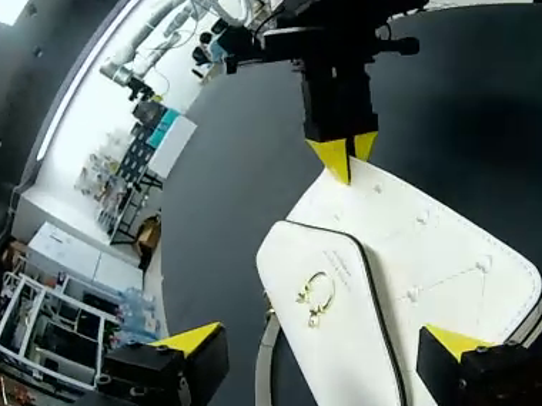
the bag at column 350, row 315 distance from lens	0.16 meters.
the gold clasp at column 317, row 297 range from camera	0.18 meters.
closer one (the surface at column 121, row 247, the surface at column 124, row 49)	The surface at column 124, row 49.
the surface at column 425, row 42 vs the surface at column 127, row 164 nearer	The surface at column 425, row 42.
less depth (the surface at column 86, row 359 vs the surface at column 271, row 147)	The surface at column 271, row 147.
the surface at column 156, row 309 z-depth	3.55 meters.
